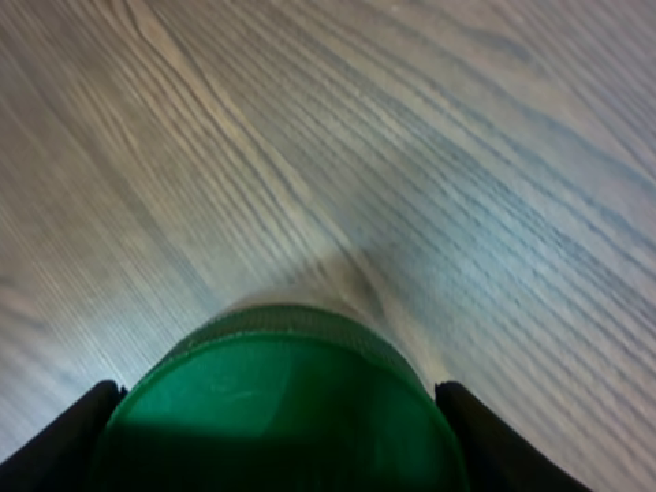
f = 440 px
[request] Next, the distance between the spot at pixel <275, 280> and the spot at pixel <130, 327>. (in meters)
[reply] 0.086 metres
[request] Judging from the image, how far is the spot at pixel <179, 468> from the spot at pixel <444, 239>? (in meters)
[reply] 0.170 metres
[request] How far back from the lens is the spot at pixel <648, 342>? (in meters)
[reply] 0.209 metres
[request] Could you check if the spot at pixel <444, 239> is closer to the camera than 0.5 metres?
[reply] yes
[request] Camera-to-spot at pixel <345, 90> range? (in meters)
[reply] 0.220 metres
